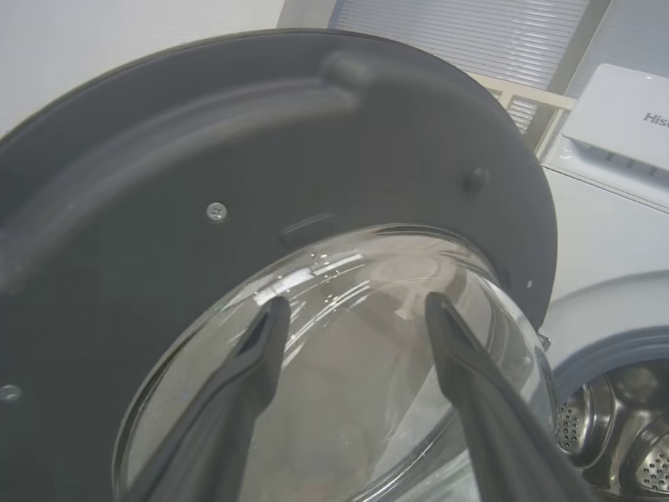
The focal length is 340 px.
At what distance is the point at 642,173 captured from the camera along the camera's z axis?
0.304 metres

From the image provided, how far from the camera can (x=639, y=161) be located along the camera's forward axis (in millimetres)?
304

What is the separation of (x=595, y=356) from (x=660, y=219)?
154mm

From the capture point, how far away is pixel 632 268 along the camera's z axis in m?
0.314

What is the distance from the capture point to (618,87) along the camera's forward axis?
318mm

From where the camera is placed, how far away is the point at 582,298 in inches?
13.61

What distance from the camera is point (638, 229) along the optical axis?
0.308 meters

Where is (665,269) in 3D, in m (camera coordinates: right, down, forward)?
(0.320, 0.019, 0.299)

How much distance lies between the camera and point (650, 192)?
0.301 m

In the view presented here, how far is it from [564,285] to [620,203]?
0.101 meters

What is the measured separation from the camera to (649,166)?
0.300 meters

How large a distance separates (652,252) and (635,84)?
0.562ft

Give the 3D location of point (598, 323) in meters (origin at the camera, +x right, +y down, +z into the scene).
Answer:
(0.279, 0.077, 0.338)

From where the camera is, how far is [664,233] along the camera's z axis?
0.296 metres

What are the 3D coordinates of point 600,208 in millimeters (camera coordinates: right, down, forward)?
(274, -43, 328)

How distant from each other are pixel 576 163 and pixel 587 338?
7.42 inches
